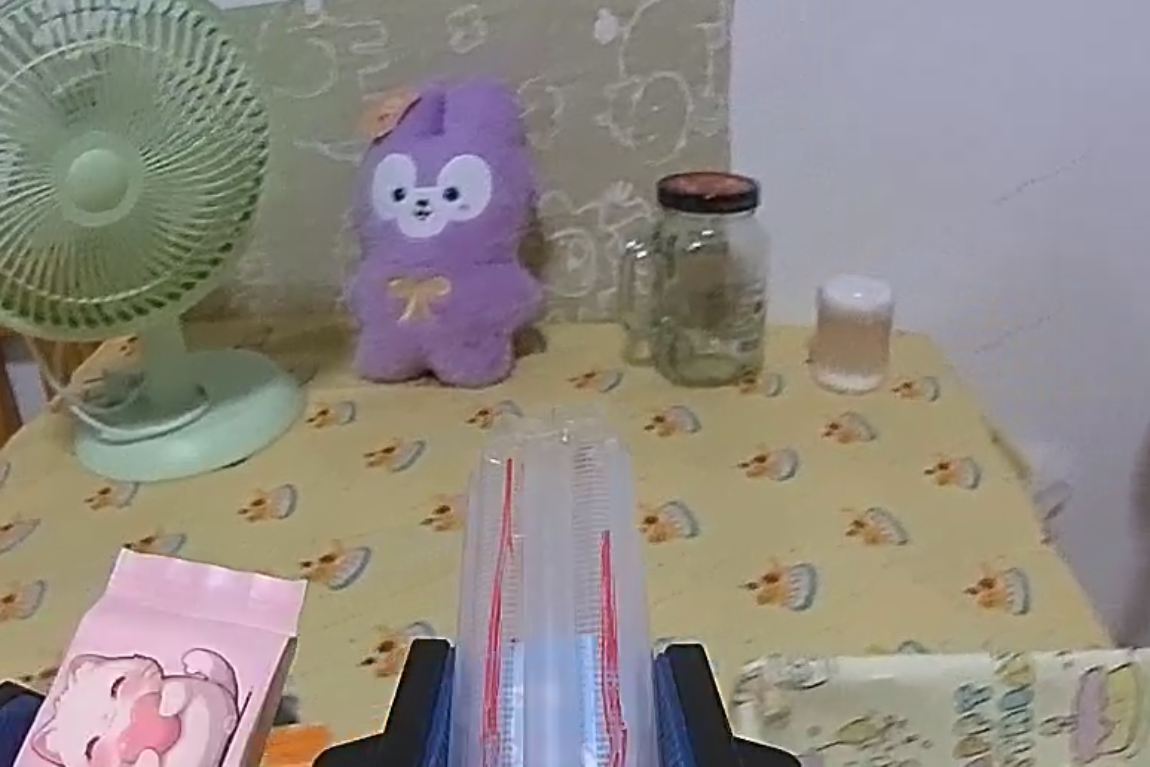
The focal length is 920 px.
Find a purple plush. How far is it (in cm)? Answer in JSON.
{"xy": [442, 292], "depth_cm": 62.8}
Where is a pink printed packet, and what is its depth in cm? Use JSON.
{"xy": [161, 700], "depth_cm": 12.7}
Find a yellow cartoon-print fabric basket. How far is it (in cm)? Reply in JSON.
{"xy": [913, 748], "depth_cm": 26.7}
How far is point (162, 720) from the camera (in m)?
0.125
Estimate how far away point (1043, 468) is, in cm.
78.5
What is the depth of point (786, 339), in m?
0.714
